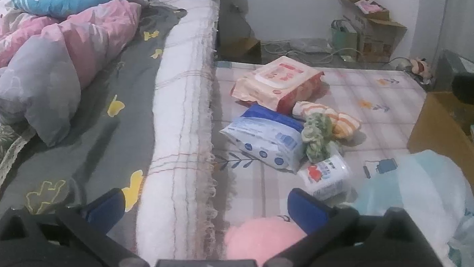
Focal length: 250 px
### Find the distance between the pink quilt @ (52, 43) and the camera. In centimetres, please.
42.7 centimetres.

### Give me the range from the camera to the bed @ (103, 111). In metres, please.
0.499 metres.

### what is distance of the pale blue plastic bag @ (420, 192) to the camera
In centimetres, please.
20.4 centimetres.

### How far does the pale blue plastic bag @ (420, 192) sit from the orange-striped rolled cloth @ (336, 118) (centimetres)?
21.2 centimetres.

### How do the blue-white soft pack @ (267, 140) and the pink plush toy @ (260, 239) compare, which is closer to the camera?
The pink plush toy.

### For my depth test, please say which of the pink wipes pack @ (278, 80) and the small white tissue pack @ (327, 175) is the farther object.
The pink wipes pack.

